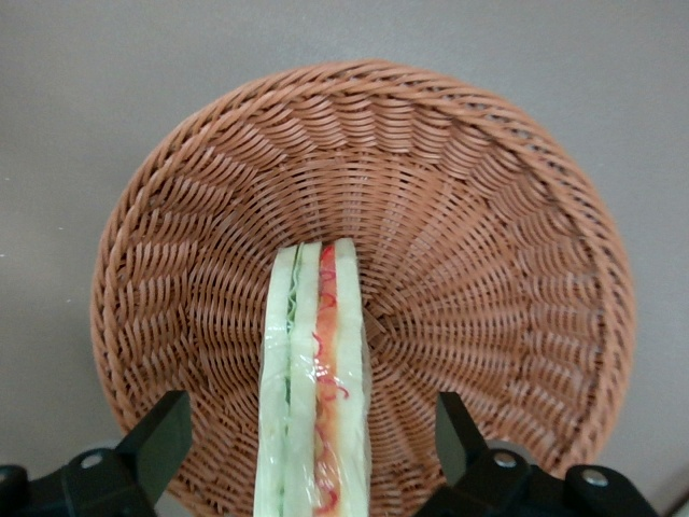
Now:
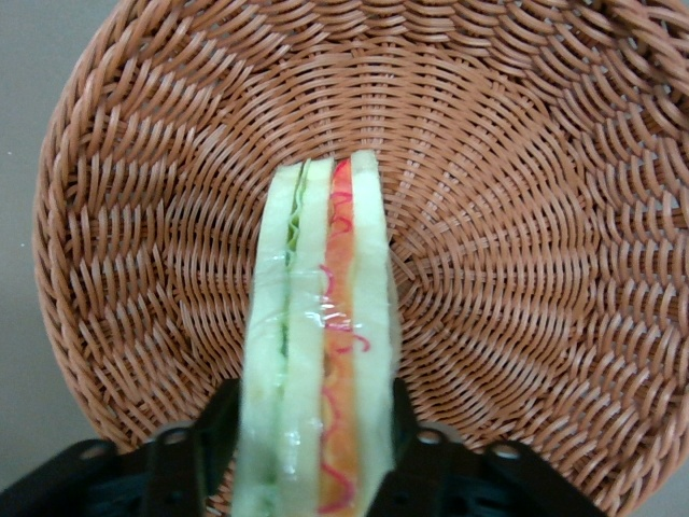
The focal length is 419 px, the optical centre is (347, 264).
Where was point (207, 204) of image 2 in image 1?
[222, 272]
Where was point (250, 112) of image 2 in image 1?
[256, 203]
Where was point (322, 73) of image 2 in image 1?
[312, 175]
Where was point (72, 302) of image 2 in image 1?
[119, 354]
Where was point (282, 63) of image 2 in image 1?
[281, 166]
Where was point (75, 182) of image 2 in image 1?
[124, 265]
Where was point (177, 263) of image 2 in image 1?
[197, 317]
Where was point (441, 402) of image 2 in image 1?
[410, 426]
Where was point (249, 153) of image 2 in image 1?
[255, 234]
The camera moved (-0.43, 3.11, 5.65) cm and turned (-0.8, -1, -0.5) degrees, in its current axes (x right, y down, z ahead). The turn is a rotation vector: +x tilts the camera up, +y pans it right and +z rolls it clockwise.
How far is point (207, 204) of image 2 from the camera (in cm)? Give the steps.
Match in image 1: (222, 272)
Lens distortion: small
Without the rotation = (222, 272) rotated by (0.8, 1, 0.5) degrees = (230, 265)
Disparity in y = 265 − 204 = 61 px
Pixels from centre = 265 − 264 = 1 px
Depth = (focal length × move down − pixels from centre × move ahead) ÷ disparity = (419 × 3.11 − 1 × 5.65) ÷ 61 = (1303.09 − 5.65) ÷ 61 = 1297.44 ÷ 61 = 21.3 cm
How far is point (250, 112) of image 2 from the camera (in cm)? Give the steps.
Match in image 1: (256, 203)
Lens distortion: small
Without the rotation = (256, 203) rotated by (0.8, 1, 0.5) degrees = (264, 196)
Disparity in y = 196 − 112 = 84 px
Pixels from centre = 196 − 264 = -68 px
Depth = (focal length × move down − pixels from centre × move ahead) ÷ disparity = (419 × 3.11 − (-68) × 5.65) ÷ 84 = (1303.09 − (-384.2)) ÷ 84 = 1687.29 ÷ 84 = 20.1 cm
